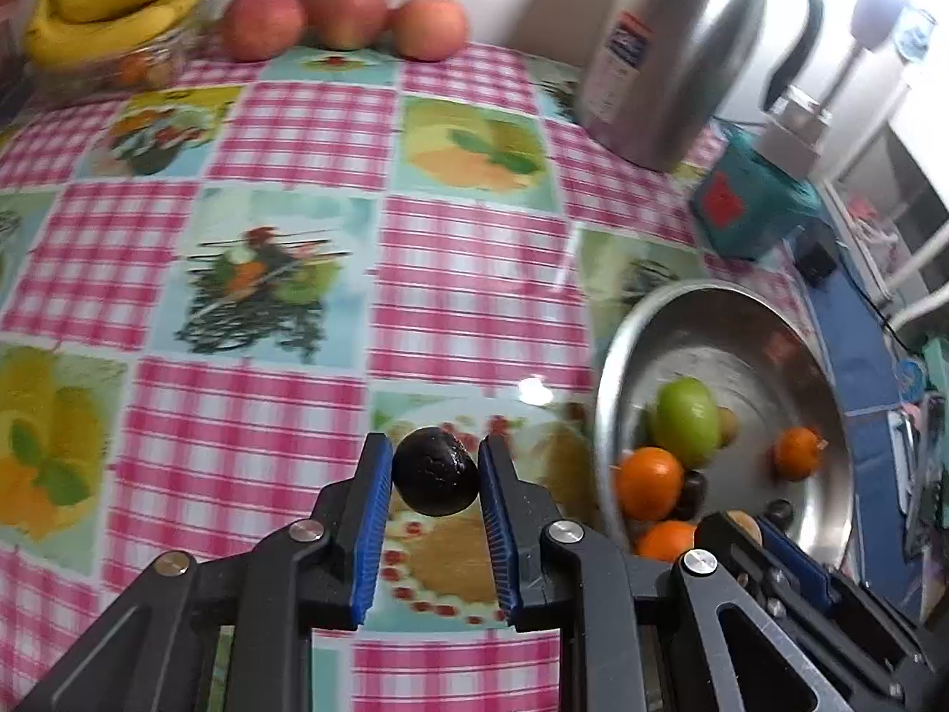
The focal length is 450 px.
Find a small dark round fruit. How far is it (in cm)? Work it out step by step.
Position in the image: (436, 475)
Endpoints: (399, 493), (468, 452)
Span in the image = √((468 − 399)² + (493 − 452)²) = 80 px
Actual span ≈ 2.1 cm
Distance from the camera = focal length × actual span / span in the image = 450 × 2.1 / 80 = 11.8 cm
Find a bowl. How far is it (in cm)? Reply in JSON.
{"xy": [711, 330], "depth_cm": 25.1}
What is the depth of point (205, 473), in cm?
17.7
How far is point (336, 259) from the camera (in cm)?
24.0
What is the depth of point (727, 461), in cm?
22.0
